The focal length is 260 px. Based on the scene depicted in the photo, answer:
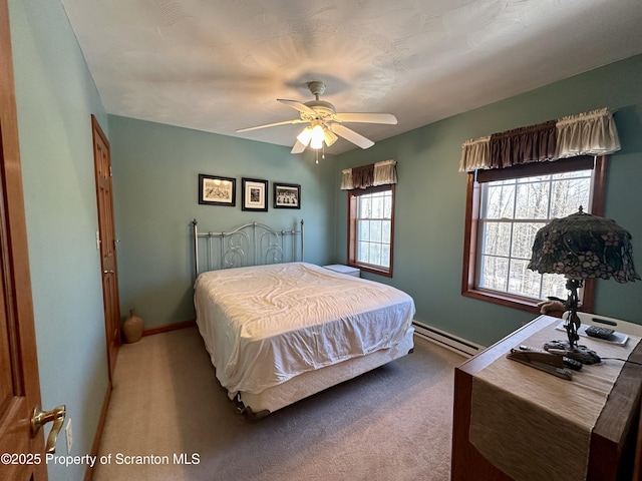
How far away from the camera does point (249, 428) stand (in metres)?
1.84

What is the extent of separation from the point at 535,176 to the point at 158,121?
4.14m

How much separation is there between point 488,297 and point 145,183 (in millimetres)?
4101

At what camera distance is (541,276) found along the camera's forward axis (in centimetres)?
245

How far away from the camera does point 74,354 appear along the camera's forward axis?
4.36ft

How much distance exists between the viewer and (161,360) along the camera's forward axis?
2.69 metres

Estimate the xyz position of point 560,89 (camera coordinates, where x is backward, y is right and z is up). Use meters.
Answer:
(-2.17, 2.00, 1.26)

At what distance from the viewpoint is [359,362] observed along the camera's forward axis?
220 centimetres

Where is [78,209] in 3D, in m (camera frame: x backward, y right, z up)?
(-1.56, -1.46, 0.18)

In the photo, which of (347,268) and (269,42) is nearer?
(269,42)

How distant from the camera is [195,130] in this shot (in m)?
3.44

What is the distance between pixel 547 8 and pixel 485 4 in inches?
14.3

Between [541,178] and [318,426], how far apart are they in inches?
113

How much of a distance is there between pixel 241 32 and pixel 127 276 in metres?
2.95

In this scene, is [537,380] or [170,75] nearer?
[537,380]

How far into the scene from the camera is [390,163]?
11.8ft

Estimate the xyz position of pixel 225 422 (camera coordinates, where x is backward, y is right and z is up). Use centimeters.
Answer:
(-189, -70, -132)

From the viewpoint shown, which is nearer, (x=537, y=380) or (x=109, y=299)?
(x=537, y=380)

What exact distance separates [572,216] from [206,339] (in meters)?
3.02

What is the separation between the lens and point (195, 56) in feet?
6.28

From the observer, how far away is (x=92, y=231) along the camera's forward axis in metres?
1.92

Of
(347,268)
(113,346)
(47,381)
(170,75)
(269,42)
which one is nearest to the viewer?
(47,381)

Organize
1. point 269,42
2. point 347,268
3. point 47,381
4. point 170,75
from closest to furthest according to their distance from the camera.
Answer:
point 47,381, point 269,42, point 170,75, point 347,268
